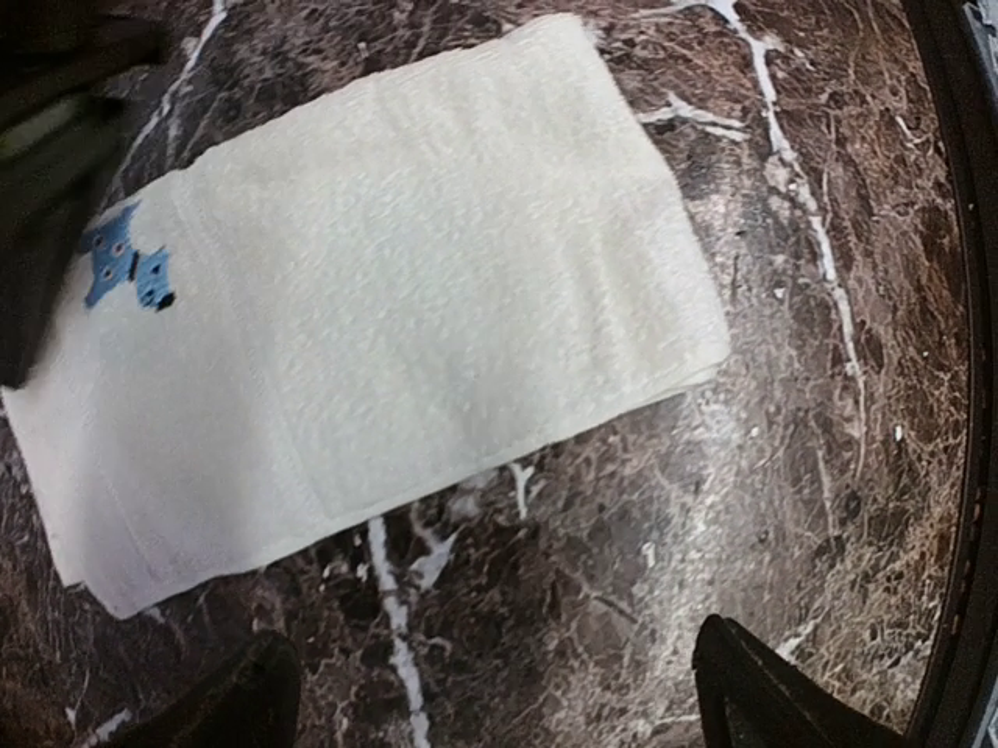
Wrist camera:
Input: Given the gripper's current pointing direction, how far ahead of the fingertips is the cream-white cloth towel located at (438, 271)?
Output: 9.7 centimetres
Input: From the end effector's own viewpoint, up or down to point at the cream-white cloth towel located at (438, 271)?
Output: up
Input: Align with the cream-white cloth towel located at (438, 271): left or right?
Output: left
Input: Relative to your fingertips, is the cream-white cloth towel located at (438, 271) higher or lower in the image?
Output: higher
